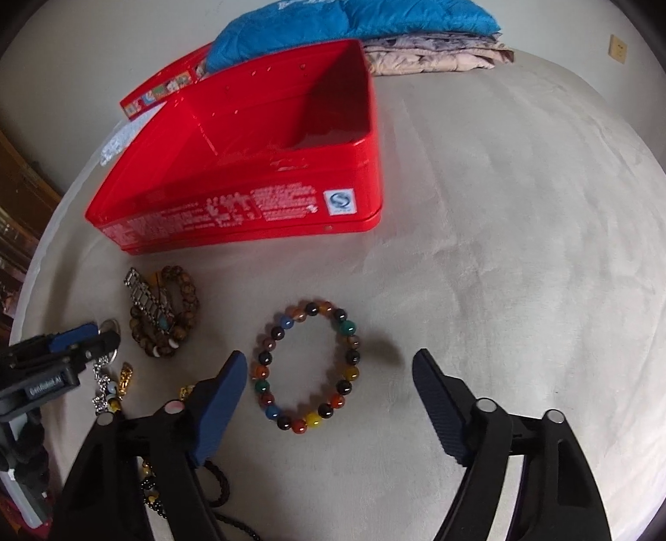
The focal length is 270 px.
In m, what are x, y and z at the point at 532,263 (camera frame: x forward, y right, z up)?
(0.135, 0.128, 0.006)

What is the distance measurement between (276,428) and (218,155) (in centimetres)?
26.6

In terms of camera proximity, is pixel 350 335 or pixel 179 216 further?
pixel 179 216

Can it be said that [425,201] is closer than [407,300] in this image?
No

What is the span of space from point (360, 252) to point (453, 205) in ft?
0.244

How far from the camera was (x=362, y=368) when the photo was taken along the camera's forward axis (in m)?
0.129

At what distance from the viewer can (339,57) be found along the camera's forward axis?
23.3 cm

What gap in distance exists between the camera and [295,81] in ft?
0.869

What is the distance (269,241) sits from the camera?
0.582 ft

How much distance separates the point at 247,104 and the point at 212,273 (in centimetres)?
25.5

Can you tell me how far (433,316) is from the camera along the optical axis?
0.134 metres

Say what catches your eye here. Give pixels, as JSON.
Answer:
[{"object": "multicolored bead bracelet", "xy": [308, 368]}, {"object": "blue jacket", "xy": [352, 17]}]

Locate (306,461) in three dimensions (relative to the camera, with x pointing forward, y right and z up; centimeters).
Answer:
(10.9, -1.3, -9.7)

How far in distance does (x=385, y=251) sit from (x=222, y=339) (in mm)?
113

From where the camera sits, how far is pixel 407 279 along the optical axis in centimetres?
14.6

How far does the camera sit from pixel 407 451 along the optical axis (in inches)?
4.10

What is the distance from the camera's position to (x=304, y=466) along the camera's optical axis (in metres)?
0.108

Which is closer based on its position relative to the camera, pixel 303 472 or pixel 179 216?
pixel 303 472
